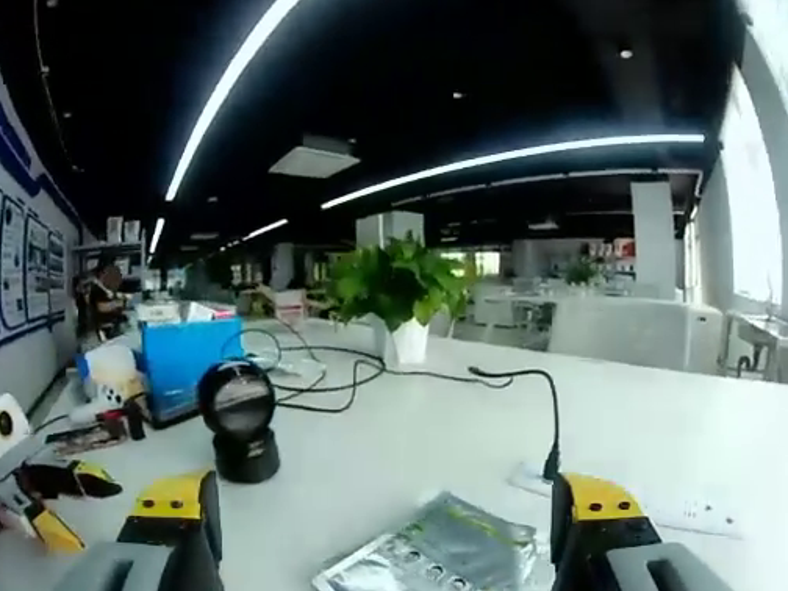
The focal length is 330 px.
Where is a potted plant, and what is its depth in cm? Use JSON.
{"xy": [394, 286], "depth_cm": 74.6}
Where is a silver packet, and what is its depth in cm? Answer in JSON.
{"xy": [426, 576], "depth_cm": 18.6}
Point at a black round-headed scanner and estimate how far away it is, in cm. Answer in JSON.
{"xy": [238, 419], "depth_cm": 31.5}
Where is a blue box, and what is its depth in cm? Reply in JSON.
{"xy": [191, 357], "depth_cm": 56.5}
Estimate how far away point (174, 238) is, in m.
5.285
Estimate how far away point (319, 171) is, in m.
4.146
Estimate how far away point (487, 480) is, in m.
0.328
